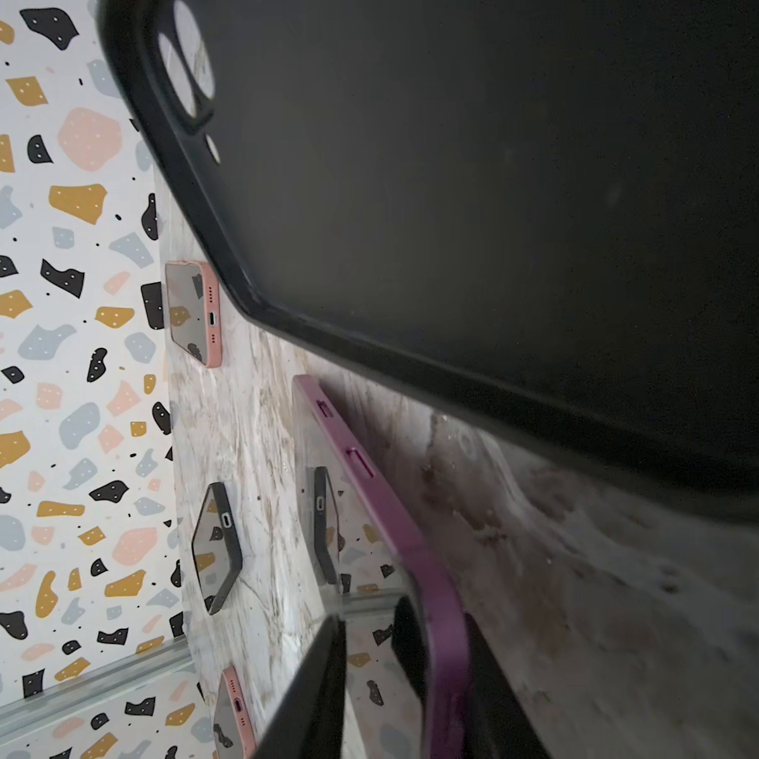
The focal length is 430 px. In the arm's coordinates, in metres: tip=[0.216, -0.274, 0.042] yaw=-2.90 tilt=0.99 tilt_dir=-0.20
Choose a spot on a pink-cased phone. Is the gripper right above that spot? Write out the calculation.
Pink-cased phone: pixel (443, 625)
Spot straight below the gripper: (497, 593)
Offset right in the image ~ 0.019 m (as if seen from straight overhead; perspective puts the point's pixel left of the landing spot)
Offset up in the image ~ 0.015 m (as if seen from straight overhead; perspective puts the point's pixel below the landing spot)
Image right, in the arm's axes = (cos(yaw), sin(yaw)) = (cos(-2.90), sin(-2.90)) = (-0.971, -0.239)
Image up, in the arm's axes = (-sin(yaw), cos(yaw)) = (0.239, -0.971)
Move = offset right * image right + offset up * image up = 0.019 * (-0.971, -0.239) + 0.015 * (0.239, -0.971) = (-0.015, -0.019) m
Target = tip + move = (0.216, -0.274) + (-0.015, -0.019) = (0.201, -0.293) m
Length of the move = sqrt((-0.015)**2 + (-0.019)**2) = 0.024 m
Lined up (within 0.02 m)? 0.024 >= 0.02, so no
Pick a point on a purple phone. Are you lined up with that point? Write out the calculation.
Purple phone: pixel (346, 491)
Spot straight below the gripper: (497, 593)
Offset right in the image ~ -0.037 m
Offset up in the image ~ 0.021 m
Image right, in the arm's axes = (cos(yaw), sin(yaw)) = (cos(-2.90), sin(-2.90)) = (-0.971, -0.239)
Image up, in the arm's axes = (-sin(yaw), cos(yaw)) = (0.239, -0.971)
Move = offset right * image right + offset up * image up = -0.037 * (-0.971, -0.239) + 0.021 * (0.239, -0.971) = (0.041, -0.012) m
Target = tip + move = (0.216, -0.274) + (0.041, -0.012) = (0.257, -0.286) m
Length of the move = sqrt(0.041**2 + (-0.012)**2) = 0.043 m
Lined up (within 0.02 m)? 0.043 >= 0.02, so no
